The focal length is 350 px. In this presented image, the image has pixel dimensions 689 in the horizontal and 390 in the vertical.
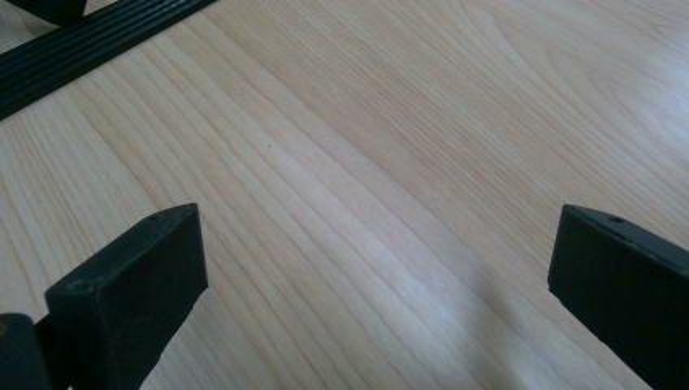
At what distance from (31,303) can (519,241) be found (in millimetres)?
170

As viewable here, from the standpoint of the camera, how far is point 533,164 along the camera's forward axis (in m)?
0.138

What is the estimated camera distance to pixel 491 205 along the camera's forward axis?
5.14 inches

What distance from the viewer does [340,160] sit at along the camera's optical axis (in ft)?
0.463

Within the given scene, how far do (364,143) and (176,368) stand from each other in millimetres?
103

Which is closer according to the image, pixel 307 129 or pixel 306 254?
pixel 306 254

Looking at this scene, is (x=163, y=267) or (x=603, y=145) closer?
(x=163, y=267)

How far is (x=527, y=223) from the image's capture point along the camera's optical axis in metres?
0.127

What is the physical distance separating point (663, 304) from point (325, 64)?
14.6 centimetres

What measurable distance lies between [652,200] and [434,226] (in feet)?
0.268

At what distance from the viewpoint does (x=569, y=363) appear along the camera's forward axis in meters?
0.107

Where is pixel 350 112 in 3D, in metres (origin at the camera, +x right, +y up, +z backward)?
(0.003, 0.035, -0.151)

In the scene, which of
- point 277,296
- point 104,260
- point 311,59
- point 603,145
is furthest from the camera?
point 311,59

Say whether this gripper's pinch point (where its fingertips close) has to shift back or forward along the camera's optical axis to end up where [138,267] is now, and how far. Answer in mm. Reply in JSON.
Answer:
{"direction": "back", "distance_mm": 52}

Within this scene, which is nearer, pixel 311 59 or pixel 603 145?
pixel 603 145

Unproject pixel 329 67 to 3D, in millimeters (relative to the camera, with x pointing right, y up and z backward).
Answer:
(-7, 59, -163)

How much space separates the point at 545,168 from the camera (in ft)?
0.449

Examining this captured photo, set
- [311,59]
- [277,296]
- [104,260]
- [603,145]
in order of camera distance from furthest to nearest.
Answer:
[311,59], [603,145], [277,296], [104,260]

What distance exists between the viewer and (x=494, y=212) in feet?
0.424

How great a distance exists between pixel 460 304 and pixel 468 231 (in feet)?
0.086

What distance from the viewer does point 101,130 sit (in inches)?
5.95

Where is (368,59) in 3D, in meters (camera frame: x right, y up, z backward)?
(0.011, 0.063, -0.165)

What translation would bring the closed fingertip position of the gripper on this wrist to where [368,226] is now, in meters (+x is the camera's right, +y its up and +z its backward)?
(0.000, -0.005, -0.016)

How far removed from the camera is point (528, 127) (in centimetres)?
14.6

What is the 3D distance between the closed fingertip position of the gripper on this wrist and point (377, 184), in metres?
0.026

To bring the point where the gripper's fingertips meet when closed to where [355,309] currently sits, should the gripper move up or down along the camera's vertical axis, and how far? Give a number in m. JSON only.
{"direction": "down", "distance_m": 0.031}
